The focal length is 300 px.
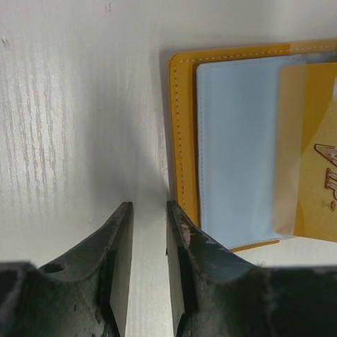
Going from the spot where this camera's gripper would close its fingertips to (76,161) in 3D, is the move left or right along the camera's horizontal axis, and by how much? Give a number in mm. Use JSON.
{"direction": "left", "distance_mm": 33}

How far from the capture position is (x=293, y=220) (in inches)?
6.38

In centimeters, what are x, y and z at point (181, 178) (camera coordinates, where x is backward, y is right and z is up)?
(-14.8, 0.6, -0.5)

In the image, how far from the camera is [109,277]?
7.2cm

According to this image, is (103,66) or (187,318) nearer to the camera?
(187,318)

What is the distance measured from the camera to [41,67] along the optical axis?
0.403 feet

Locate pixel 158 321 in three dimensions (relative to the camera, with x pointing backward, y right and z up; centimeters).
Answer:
(-17.9, -0.6, -9.1)

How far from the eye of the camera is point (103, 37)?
0.12 metres

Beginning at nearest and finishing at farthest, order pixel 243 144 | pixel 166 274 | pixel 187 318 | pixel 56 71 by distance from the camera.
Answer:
pixel 187 318 < pixel 56 71 < pixel 243 144 < pixel 166 274

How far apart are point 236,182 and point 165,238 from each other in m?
0.05

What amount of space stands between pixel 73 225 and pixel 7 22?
93 millimetres

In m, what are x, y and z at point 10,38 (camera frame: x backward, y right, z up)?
(-0.117, -0.063, 0.052)

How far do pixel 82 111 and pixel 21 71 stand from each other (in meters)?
0.03

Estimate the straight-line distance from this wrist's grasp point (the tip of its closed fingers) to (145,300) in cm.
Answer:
6.1

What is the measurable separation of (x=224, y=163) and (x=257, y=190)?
0.081 feet

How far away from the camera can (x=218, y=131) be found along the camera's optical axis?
0.465 ft

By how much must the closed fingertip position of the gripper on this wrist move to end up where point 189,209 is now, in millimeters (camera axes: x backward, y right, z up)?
(-5, 20, -2)

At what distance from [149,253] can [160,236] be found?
1.2 cm

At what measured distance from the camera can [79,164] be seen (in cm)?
13.9

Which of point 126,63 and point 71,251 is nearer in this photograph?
point 71,251

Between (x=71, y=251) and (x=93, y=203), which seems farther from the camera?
(x=93, y=203)

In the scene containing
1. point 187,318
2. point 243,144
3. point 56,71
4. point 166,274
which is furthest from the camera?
point 166,274

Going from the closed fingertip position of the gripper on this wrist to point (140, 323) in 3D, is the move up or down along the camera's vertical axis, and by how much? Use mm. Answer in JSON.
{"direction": "down", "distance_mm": 72}

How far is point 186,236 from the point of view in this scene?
0.10 meters

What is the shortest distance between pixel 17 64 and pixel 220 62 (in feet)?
0.28

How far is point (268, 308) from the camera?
3.2cm

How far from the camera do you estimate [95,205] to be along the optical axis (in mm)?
147
